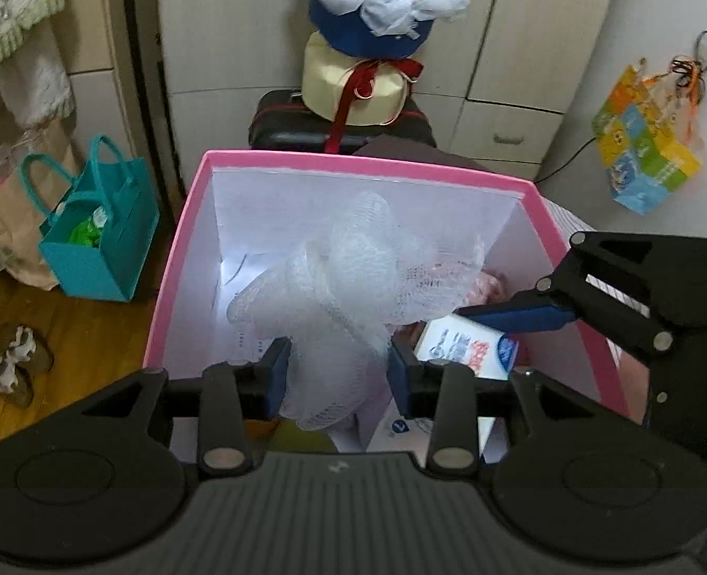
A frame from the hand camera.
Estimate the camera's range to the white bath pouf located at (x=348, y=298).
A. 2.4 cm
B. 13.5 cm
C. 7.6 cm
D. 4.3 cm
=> B. 13.5 cm
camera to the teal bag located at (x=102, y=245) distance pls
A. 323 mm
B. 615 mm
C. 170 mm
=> B. 615 mm
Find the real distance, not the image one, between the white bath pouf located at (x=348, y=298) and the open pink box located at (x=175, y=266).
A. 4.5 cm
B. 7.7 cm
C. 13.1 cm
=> B. 7.7 cm
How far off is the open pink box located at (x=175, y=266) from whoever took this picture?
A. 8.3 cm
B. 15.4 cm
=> B. 15.4 cm
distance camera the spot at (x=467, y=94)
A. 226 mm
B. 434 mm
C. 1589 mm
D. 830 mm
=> D. 830 mm
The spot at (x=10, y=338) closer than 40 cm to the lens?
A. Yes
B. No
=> B. No
